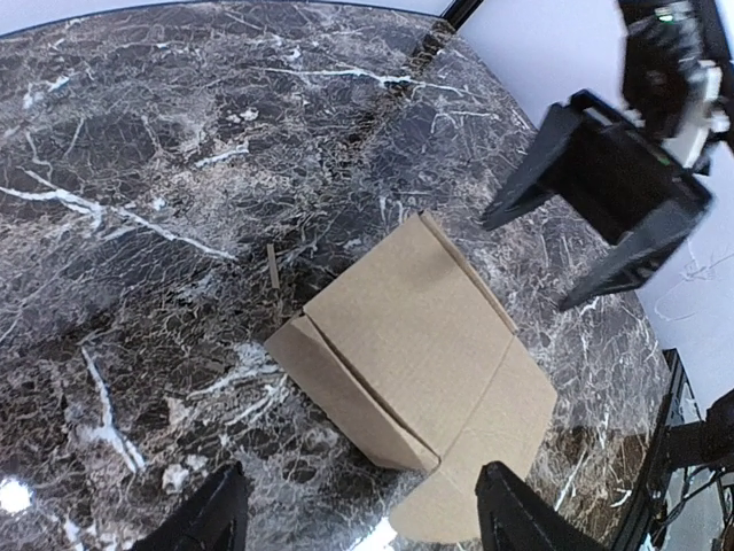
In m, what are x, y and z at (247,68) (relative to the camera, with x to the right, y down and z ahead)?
(-0.096, -0.182, 0.302)

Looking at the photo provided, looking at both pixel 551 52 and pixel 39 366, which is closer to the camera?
pixel 39 366

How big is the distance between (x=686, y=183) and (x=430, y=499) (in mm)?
207

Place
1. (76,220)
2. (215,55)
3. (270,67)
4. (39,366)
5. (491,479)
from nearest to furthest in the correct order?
1. (491,479)
2. (39,366)
3. (76,220)
4. (215,55)
5. (270,67)

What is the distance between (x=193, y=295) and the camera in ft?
0.70

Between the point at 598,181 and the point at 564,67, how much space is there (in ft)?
1.54

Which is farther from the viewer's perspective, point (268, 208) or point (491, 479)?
point (268, 208)

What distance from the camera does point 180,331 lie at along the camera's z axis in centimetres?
20.3

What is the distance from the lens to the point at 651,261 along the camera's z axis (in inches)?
6.62

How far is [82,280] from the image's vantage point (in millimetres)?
184

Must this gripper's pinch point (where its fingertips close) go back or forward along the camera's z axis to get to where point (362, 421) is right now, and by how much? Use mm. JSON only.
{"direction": "forward", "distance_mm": 101}

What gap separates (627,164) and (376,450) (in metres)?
0.20

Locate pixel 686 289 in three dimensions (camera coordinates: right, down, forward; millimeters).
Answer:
(545, 21, 492)

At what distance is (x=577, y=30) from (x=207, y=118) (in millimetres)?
578

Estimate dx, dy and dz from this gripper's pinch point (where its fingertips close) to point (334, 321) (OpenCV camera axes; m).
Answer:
(-0.013, -0.033, 0.090)

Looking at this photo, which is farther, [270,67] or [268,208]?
[270,67]

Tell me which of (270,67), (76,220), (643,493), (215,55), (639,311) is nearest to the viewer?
(76,220)

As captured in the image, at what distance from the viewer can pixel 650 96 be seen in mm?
127

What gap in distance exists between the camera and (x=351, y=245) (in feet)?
0.92

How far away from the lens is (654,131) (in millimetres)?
152

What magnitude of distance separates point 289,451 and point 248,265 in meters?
0.11

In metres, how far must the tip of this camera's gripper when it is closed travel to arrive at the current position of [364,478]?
0.14

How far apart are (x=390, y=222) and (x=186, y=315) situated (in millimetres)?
171

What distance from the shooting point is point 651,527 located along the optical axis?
33.9 centimetres

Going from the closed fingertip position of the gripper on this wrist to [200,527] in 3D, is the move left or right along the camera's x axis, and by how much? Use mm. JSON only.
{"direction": "left", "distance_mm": 33}

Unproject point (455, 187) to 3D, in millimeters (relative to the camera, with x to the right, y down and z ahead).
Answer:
(96, -87, 368)

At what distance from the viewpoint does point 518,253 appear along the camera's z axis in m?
0.38
